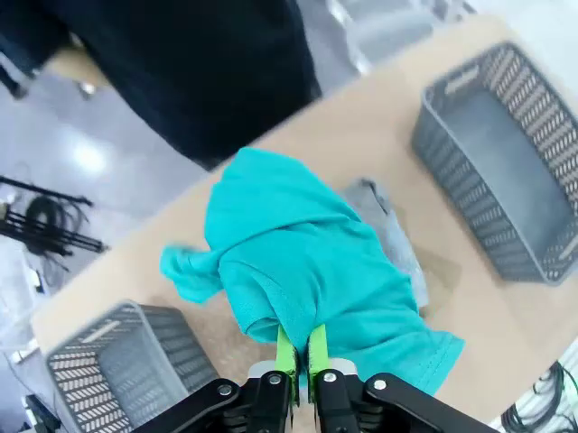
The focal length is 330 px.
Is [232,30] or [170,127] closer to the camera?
[232,30]

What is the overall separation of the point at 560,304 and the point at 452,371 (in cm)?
22.8

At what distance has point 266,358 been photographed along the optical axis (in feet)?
1.467

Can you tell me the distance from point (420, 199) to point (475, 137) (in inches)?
5.99

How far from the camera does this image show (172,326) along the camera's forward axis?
1.366 feet

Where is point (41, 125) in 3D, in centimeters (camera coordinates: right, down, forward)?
(-168.8, -64.0, 171.9)

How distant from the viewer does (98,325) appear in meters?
0.372

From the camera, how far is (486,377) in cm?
39.5

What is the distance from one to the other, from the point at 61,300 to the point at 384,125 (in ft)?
2.165

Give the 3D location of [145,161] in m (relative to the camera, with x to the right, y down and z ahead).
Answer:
(-0.718, -0.290, 1.532)

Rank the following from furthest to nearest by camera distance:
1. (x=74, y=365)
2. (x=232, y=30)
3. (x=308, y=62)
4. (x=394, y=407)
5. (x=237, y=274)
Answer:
1. (x=308, y=62)
2. (x=74, y=365)
3. (x=232, y=30)
4. (x=237, y=274)
5. (x=394, y=407)

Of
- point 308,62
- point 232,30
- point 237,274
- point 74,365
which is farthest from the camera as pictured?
point 308,62

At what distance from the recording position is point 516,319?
40.6cm

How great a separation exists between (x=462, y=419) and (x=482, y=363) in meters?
0.448

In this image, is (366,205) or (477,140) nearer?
(366,205)

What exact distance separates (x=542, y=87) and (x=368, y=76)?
29.1 cm

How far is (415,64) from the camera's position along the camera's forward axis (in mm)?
501

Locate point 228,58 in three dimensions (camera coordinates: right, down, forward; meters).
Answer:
(-0.082, -0.224, 0.412)

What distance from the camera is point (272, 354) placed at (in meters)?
0.448

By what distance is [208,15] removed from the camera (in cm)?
33.6

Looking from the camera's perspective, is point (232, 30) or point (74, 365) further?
point (74, 365)

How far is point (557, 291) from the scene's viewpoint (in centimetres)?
40.1

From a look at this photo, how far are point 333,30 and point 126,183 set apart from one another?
1327 millimetres
